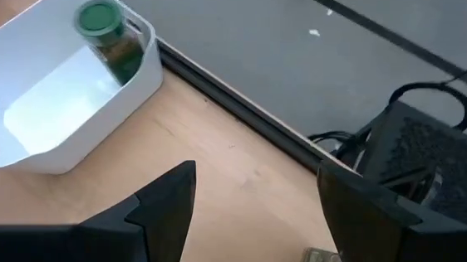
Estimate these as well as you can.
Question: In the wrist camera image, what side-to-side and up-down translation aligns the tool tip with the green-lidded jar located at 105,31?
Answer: The move is 0.123 m to the left and 0.050 m up.

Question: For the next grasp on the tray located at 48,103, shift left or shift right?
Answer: Left, as far as I can tell.

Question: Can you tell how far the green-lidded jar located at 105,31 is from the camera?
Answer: The camera is 0.240 m from the green-lidded jar located at 105,31.

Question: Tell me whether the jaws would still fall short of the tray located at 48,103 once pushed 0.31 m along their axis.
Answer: nope

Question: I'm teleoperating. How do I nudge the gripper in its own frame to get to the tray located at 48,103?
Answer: The TCP reaches the tray located at 48,103 after a tool-frame translation of 0.238 m to the left, 0.035 m down and 0.225 m forward.

